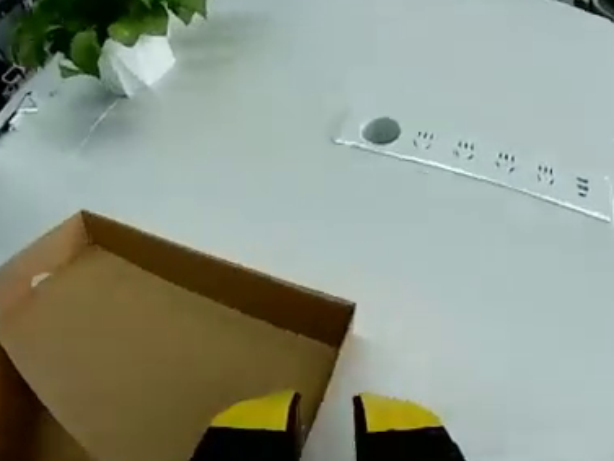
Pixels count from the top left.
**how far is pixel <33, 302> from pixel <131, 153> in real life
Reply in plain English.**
Measured point to point, pixel <131, 153> and pixel <33, 302> are 25.4 centimeters apart.

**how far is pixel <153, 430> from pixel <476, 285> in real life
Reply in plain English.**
Measured point to point, pixel <476, 285> and pixel <153, 430> are 23.9 centimeters apart.

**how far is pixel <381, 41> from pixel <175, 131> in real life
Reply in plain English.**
Measured point to point, pixel <175, 131> and pixel <381, 41> are 31.9 centimeters apart.

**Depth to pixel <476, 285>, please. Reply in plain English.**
The camera sees pixel <476, 285> at a depth of 23.3 centimeters.

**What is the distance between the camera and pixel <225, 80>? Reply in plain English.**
In this image, the depth of pixel <225, 80> is roughly 46.5 centimeters.

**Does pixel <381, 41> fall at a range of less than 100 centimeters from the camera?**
Yes

